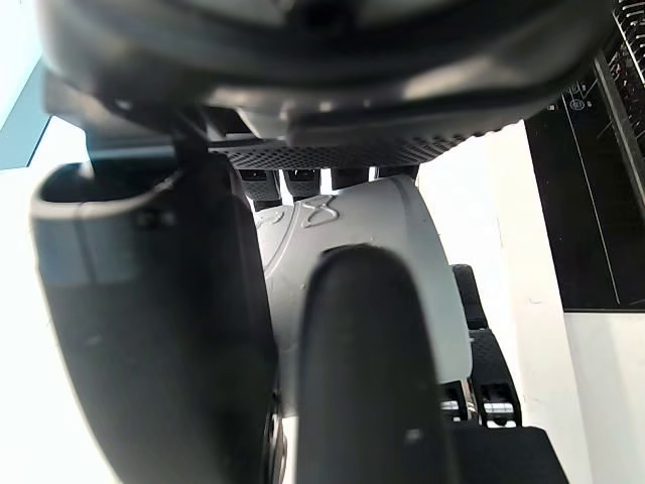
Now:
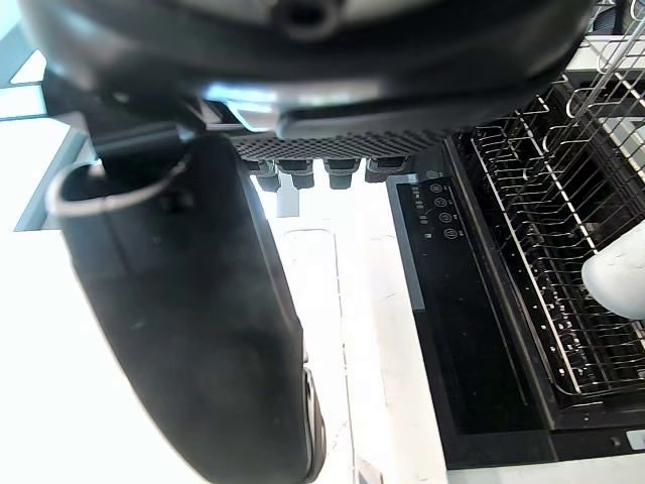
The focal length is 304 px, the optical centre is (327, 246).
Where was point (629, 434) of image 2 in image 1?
out of view
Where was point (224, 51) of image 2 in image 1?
on the gripper
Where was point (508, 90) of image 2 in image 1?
on the gripper
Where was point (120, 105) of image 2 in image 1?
on the gripper
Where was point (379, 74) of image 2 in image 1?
on the gripper
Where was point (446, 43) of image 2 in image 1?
on the gripper
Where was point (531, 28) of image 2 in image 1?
on the gripper
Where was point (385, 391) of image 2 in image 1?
[509, 234]
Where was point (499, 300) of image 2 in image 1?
[626, 171]
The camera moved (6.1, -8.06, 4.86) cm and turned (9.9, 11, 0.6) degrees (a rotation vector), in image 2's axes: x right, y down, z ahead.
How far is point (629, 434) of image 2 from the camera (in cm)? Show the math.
Same point in image 1: out of view, so can't triangulate
Estimated depth ~ 26.6 cm
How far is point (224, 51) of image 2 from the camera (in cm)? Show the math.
Same point in image 1: it moves with the camera, so can't triangulate
Estimated depth ~ 4.1 cm
